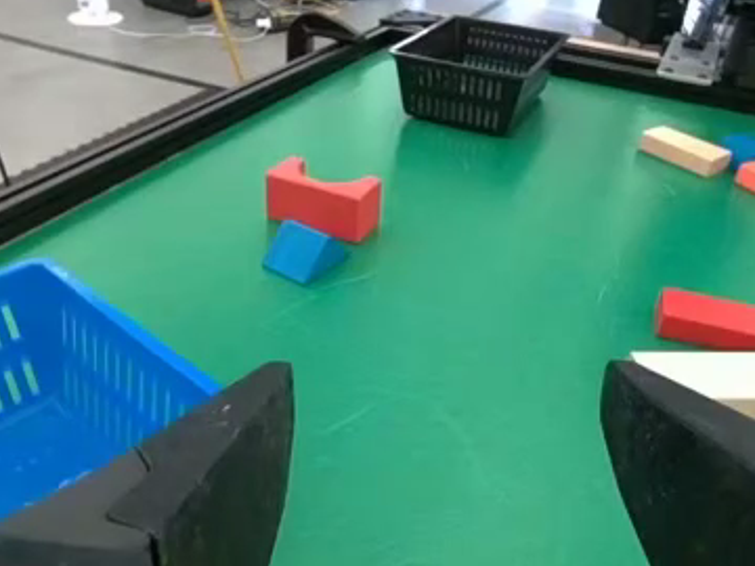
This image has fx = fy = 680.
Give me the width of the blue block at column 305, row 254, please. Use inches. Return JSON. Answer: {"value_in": 1.3}
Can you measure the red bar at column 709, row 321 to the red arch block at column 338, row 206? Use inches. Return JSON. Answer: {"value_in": 7.8}
